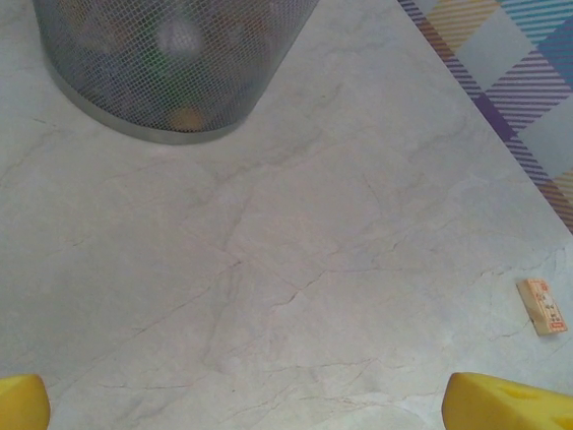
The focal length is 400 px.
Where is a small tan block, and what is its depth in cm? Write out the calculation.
Pixel: (543, 306)
Endpoints: (528, 279), (553, 333)
Span in the image = sqrt((553 - 528)^2 + (333 - 279)^2) = 60 px
Real span: about 6.0 cm
Distance from the camera = focal length * real span / span in the image = 400 * 6.0 / 60 = 40.0 cm
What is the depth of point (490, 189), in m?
0.509
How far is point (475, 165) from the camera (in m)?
0.521
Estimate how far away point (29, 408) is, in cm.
8.6
